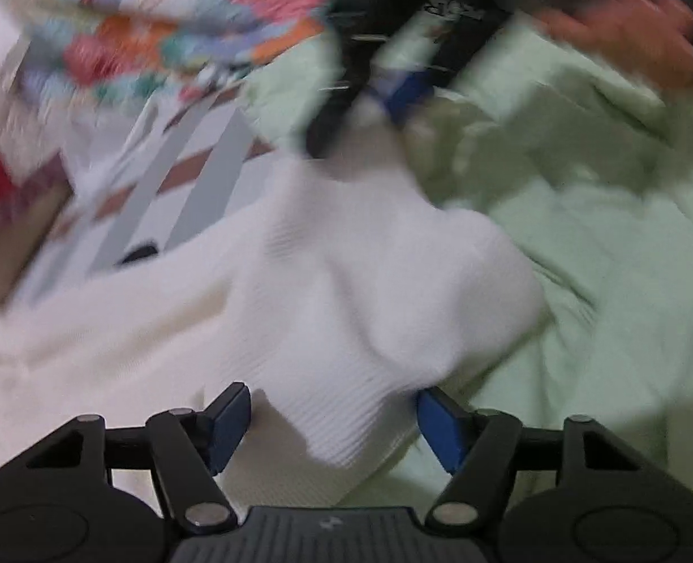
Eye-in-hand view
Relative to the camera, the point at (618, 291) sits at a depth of 0.170 m.
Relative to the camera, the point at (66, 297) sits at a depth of 0.317 m.
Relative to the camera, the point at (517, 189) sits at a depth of 0.227 m.
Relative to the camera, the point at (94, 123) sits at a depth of 0.607 m.
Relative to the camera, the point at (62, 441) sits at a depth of 0.076 m.
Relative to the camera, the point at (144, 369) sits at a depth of 0.238 m.
